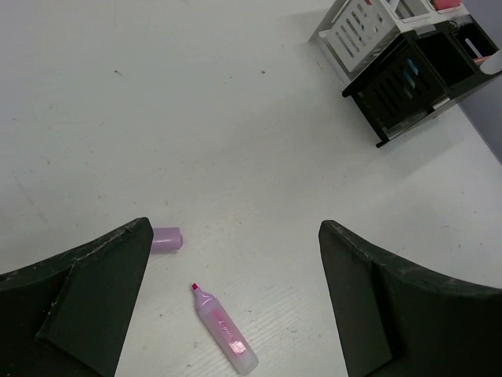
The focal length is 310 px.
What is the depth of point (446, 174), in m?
0.527
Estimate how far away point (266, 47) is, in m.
0.483
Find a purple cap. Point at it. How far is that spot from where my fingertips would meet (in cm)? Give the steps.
Where the fingertips would meet: pixel (234, 226), depth ≈ 14.9 cm
Purple cap: pixel (168, 239), depth ≈ 31.8 cm
Ahead = object depth − fingertip depth = 31.8 − 14.9 = 16.9 cm
Right of the fingertips ≈ -7.4 cm
Down from the fingertips ≈ 3.2 cm
Straight-line distance = √(ahead² + right² + down²) = √(16.9² + (-7.4)² + 3.2²) = 18.7 cm
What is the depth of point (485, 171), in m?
0.567
